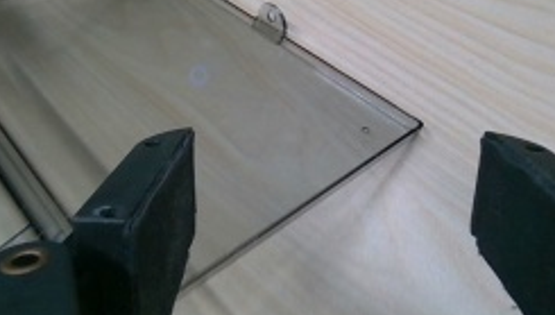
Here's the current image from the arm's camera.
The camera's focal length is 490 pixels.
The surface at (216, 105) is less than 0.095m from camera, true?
no
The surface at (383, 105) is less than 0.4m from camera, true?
yes
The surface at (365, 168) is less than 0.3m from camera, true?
yes
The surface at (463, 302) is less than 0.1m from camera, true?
no
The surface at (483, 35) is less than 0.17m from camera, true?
no
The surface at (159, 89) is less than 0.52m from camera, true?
yes
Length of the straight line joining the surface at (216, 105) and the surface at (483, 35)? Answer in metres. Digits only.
0.123
